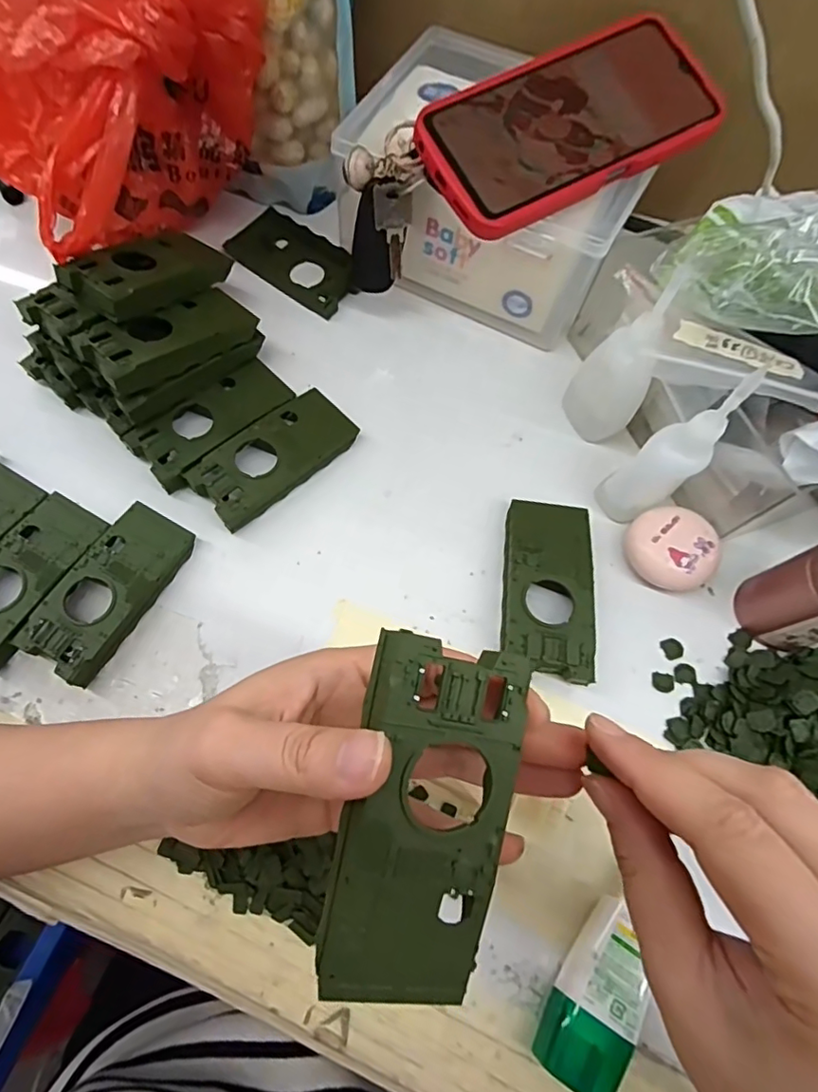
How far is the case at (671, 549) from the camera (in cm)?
31.3
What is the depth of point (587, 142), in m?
0.298
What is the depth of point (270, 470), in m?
0.332
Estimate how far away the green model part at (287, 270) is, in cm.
40.2
